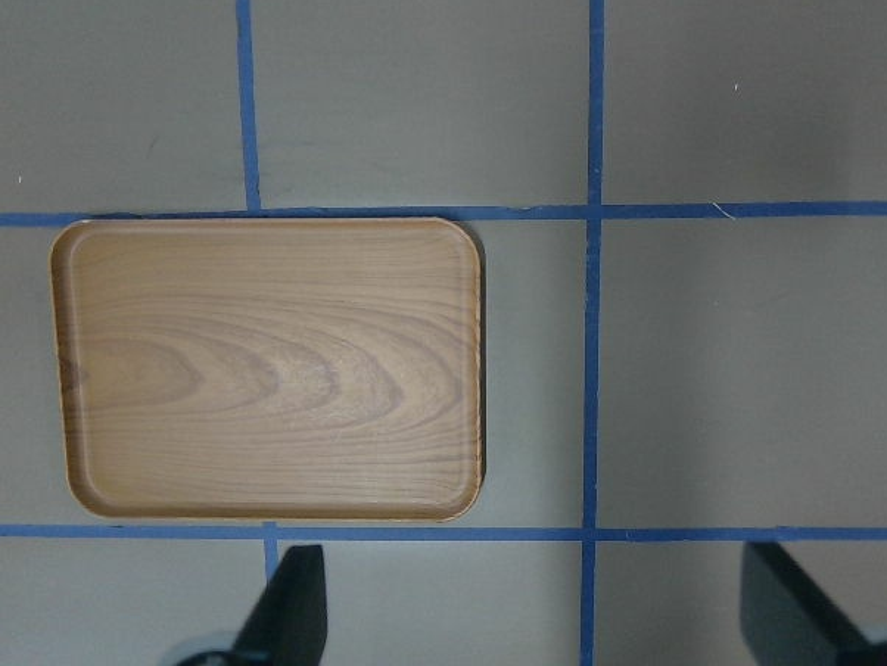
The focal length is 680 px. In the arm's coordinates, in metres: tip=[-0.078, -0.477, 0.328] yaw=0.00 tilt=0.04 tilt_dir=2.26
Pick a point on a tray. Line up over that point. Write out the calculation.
Tray: at (260, 367)
Going straight down, the gripper lands at: (507, 353)
Gap right in the picture ~ -0.182 m
Gap up in the picture ~ -0.007 m
Picture right, in the arm's axes = (cos(yaw), sin(yaw)) = (cos(0.00), sin(0.00)) = (1.000, 0.000)
Picture up, in the arm's axes = (-sin(yaw), cos(yaw)) = (0.000, 1.000)
Move = gap right * picture right + gap up * picture up = -0.182 * (1.000, 0.000) + (-0.007) * (0.000, 1.000) = (-0.182, -0.007) m
Target = tip + move = (-0.078, -0.477) + (-0.182, -0.007) = (-0.260, -0.484) m
Distance to move = sqrt((-0.182)**2 + (-0.007)**2) = 0.182 m
Lined up to begin with (within 0.02 m)? 0.182 >= 0.02, so no
